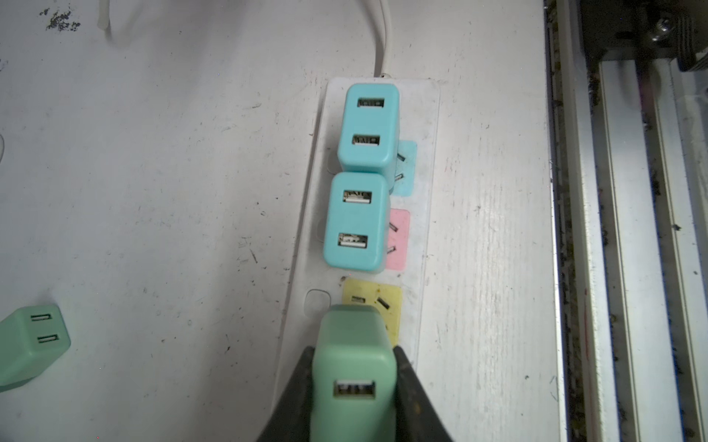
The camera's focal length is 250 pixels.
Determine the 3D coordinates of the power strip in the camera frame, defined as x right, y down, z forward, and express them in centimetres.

-2.0, 3.5, 14.4

